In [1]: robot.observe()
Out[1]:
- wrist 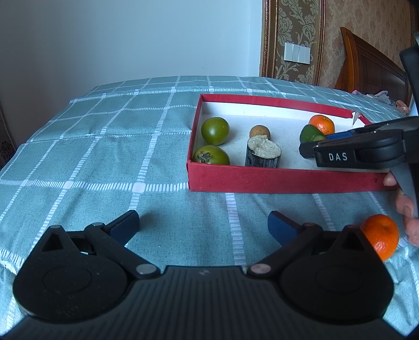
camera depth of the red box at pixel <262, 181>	16 centimetres
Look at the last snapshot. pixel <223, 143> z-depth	24 centimetres
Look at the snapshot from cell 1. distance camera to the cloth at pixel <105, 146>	24 centimetres
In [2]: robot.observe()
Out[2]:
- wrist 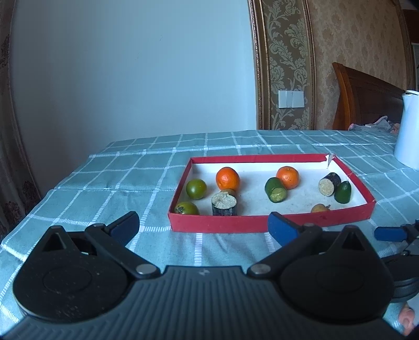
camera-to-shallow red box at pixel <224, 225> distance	23 centimetres
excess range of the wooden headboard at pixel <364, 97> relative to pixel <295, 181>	66 centimetres
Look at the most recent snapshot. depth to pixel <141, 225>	27 centimetres
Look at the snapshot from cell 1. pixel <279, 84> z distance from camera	51 centimetres
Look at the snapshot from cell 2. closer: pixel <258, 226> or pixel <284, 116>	pixel <258, 226>
